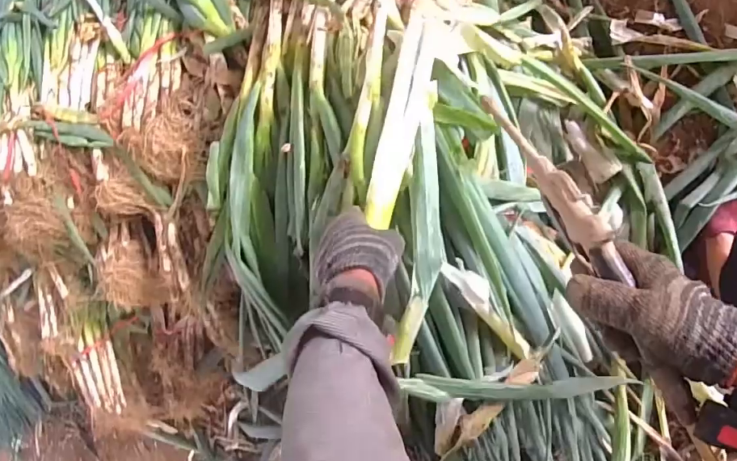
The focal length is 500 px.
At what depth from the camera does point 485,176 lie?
61.3 cm

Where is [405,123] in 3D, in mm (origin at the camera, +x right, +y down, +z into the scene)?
(41, -126, 573)

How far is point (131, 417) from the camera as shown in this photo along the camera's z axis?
111.1 centimetres

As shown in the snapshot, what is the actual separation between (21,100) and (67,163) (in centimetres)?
22.7

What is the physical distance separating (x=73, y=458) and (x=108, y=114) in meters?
1.433

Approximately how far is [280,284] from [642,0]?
2.602 feet

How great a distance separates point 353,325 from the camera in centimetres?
40.3

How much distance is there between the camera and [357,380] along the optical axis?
37.4 centimetres

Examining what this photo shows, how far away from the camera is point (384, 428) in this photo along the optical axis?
36.4 centimetres

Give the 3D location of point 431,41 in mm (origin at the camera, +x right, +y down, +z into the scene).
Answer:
(71, -236, 582)

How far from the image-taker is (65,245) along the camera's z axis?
0.980 metres

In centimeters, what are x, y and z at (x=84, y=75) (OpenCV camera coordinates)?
(-61.2, -34.6, 90.0)

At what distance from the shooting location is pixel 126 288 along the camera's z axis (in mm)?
949

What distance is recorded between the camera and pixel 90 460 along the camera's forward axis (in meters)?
1.458

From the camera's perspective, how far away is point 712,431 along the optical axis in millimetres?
251
